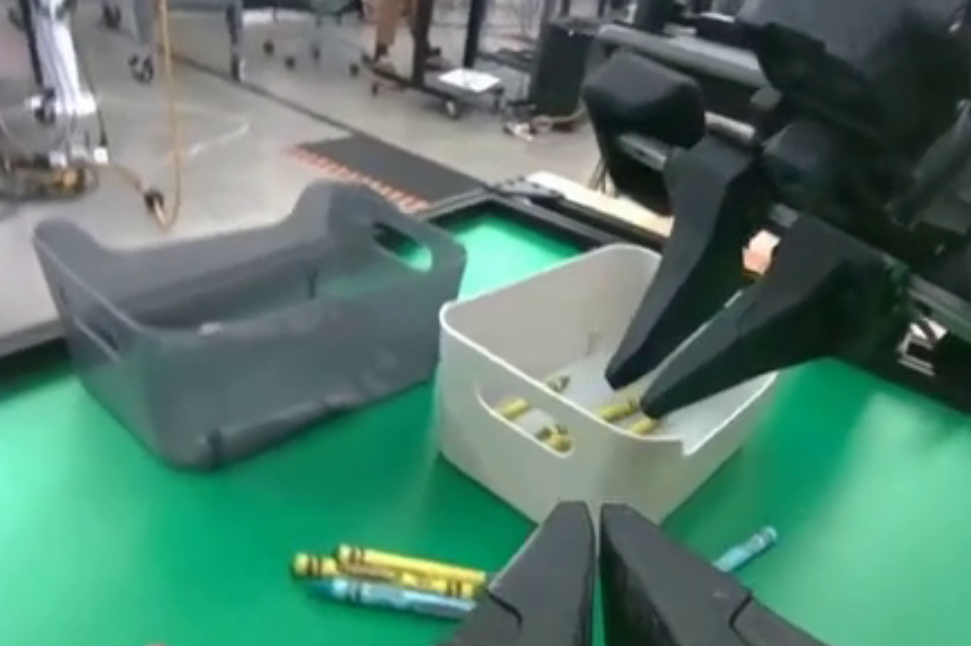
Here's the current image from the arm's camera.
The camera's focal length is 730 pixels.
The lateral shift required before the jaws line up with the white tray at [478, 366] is 36 mm to the left.
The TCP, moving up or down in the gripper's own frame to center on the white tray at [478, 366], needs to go 43 mm down.
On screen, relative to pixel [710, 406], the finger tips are lower.
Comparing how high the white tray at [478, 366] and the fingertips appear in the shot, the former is higher.
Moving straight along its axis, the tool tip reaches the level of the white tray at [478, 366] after 231 mm.
